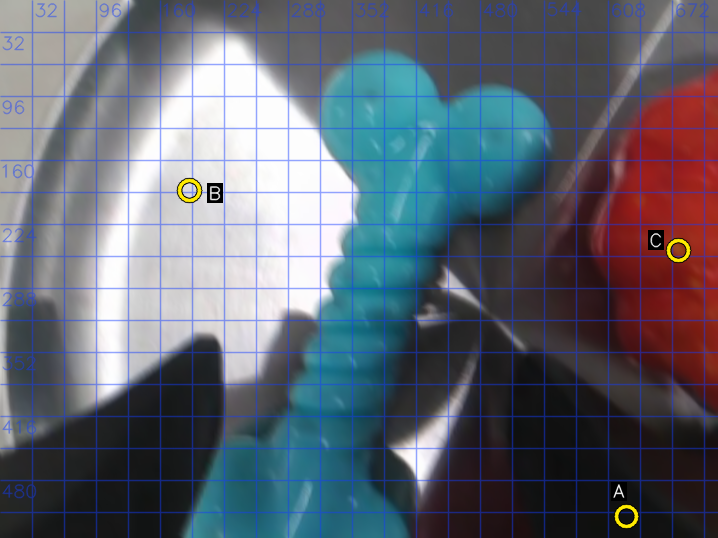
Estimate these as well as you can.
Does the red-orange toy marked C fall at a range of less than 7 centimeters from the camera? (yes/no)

no

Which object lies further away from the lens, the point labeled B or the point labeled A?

the point labeled B

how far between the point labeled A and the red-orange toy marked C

6.5 centimeters

